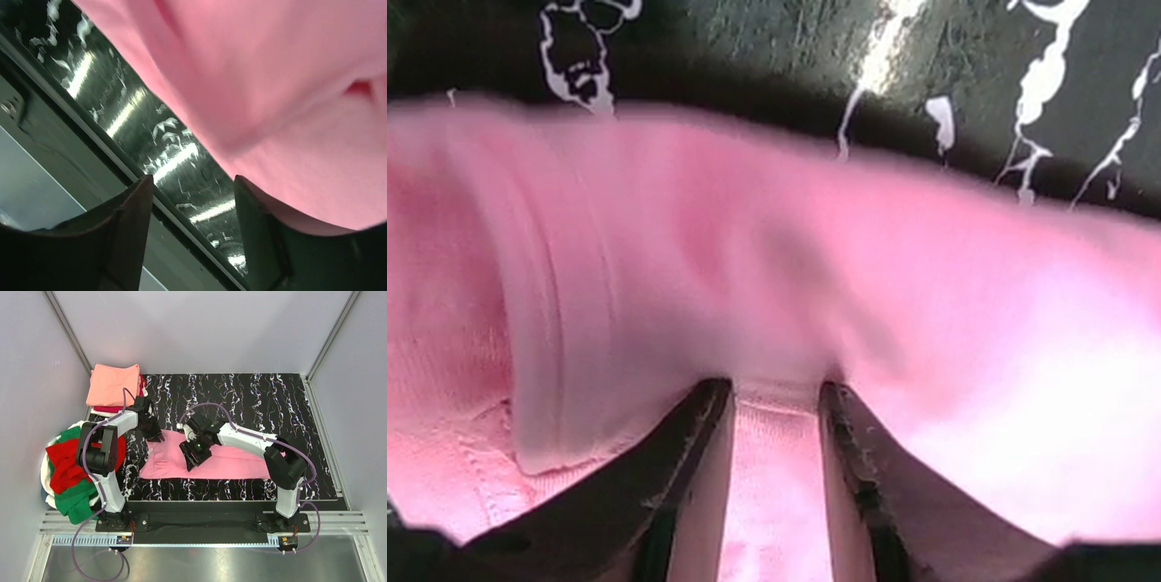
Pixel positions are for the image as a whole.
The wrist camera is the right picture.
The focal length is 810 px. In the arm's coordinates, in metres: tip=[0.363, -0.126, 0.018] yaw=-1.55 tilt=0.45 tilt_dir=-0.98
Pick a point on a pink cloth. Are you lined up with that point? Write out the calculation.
Pink cloth: pixel (942, 311)
Going straight down, the gripper lands at: (769, 400)
Gap right in the image ≈ 0.030 m
Gap up in the image ≈ 0.017 m
Image right, in the arm's axes = (cos(yaw), sin(yaw)) = (cos(-1.55), sin(-1.55)) = (0.021, -1.000)
Image up, in the arm's axes = (-sin(yaw), cos(yaw)) = (1.000, 0.021)
Move = gap right × image right + gap up × image up = 0.030 × (0.021, -1.000) + 0.017 × (1.000, 0.021) = (0.018, -0.030) m
Target = tip + move = (0.363, -0.126) + (0.018, -0.030) = (0.381, -0.156) m
Length of the move = √(0.018² + (-0.030)²) = 0.035 m
Lined up (within 0.02 m)? 0.035 ≥ 0.02, so no
